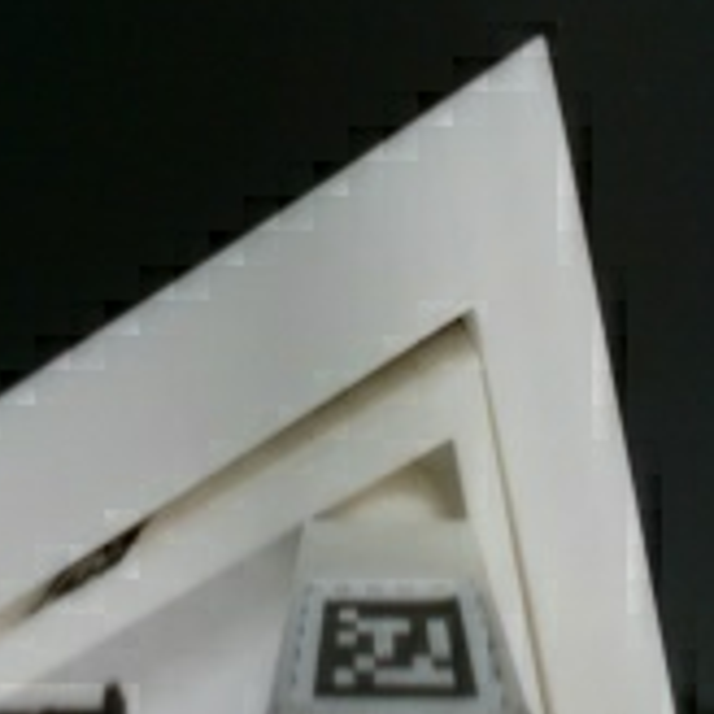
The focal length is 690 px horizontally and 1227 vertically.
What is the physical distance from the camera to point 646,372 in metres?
0.149

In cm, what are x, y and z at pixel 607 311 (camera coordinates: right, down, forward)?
(5.4, -0.5, 14.8)

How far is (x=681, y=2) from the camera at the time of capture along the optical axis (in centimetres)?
14.3

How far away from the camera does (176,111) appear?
0.148 meters

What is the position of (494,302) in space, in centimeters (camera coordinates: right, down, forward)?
(2.4, -0.5, 12.1)

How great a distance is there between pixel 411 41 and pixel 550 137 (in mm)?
38

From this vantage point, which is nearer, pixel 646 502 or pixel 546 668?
pixel 546 668

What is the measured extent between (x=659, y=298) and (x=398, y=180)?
64 mm

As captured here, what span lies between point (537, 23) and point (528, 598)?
6.7 centimetres

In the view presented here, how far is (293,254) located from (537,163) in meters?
0.043

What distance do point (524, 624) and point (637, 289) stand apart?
0.052 meters

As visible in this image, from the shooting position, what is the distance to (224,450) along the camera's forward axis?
0.415 ft

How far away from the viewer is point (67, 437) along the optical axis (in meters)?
0.127

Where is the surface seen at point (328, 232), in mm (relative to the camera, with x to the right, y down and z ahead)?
(-5, -12, 123)

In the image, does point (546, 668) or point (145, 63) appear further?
point (145, 63)

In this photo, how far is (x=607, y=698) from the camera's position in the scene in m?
0.124

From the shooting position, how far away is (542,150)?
0.390 feet

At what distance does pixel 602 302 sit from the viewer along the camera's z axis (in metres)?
0.148

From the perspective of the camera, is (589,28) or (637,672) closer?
(637,672)

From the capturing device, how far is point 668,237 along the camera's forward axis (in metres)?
0.147

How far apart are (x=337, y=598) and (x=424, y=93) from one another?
69 millimetres
